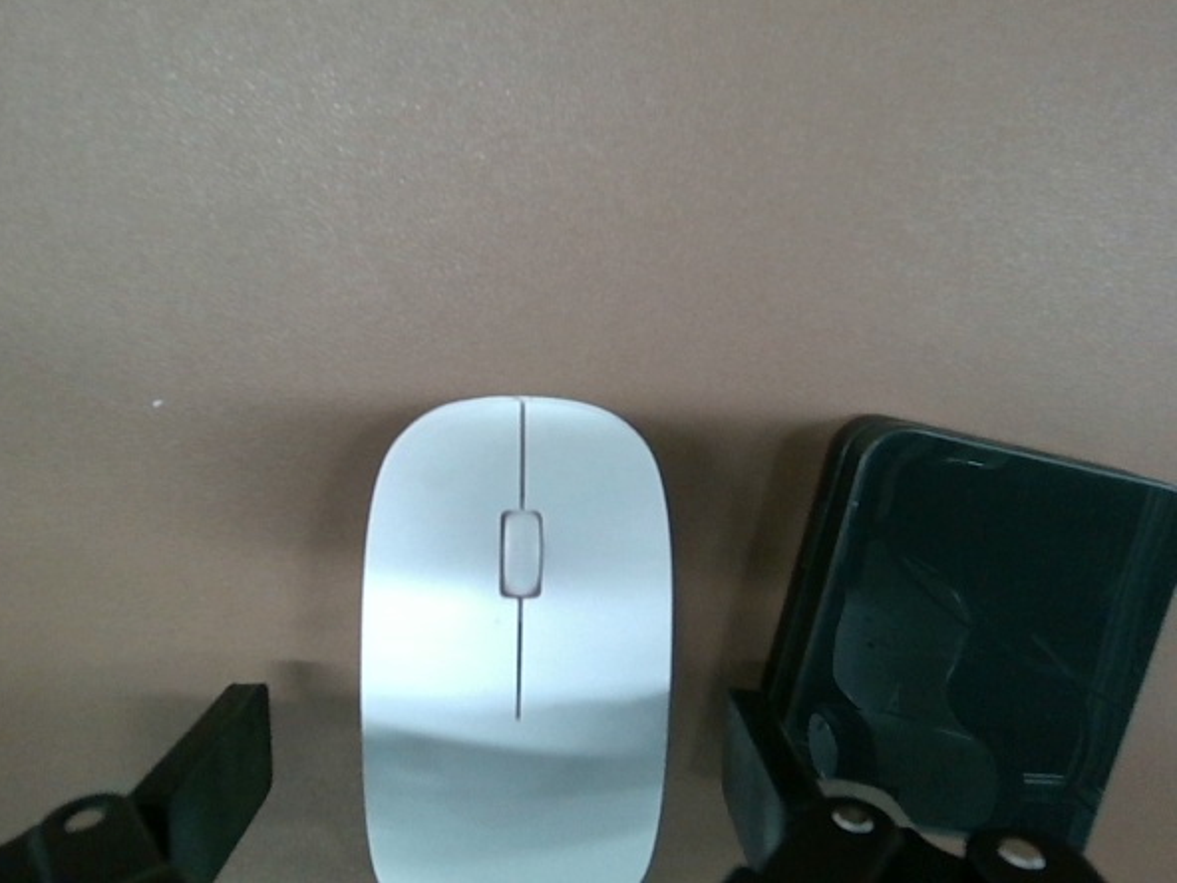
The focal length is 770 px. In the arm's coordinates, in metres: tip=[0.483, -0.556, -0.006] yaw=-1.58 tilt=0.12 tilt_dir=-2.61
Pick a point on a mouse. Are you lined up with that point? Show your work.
Mouse: at (515, 623)
Spot straight below the gripper: (498, 705)
Offset right in the picture ≈ 0.004 m
Offset up in the picture ≈ 0.026 m
Picture right, in the arm's axes = (cos(yaw), sin(yaw)) = (cos(-1.58), sin(-1.58)) = (-0.009, -1.000)
Picture up, in the arm's axes = (-sin(yaw), cos(yaw)) = (1.000, -0.009)
Move = offset right × picture right + offset up × picture up = 0.004 × (-0.009, -1.000) + 0.026 × (1.000, -0.009) = (0.026, -0.004) m
New position = tip + move = (0.483, -0.556) + (0.026, -0.004) = (0.509, -0.560) m
Distance to move = √(0.026² + (-0.004)²) = 0.026 m
Lined up (within 0.02 m)? 0.026 ≥ 0.02, so no
